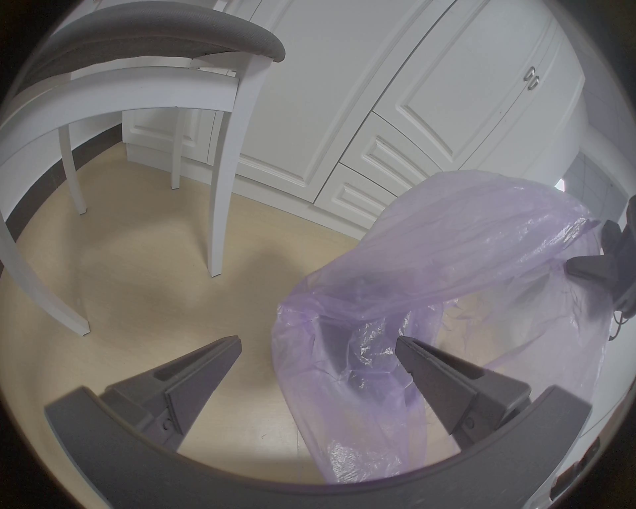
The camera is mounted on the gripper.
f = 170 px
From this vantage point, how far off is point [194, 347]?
26.1 cm
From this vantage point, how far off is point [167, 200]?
41.2 cm
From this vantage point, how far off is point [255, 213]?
57.2 cm
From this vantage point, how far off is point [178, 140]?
35.8 cm
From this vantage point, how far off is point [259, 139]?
43.7 cm
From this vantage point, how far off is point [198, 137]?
40.2 cm
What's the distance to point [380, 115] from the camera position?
38.5 cm
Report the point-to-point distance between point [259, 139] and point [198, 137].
20.4 cm
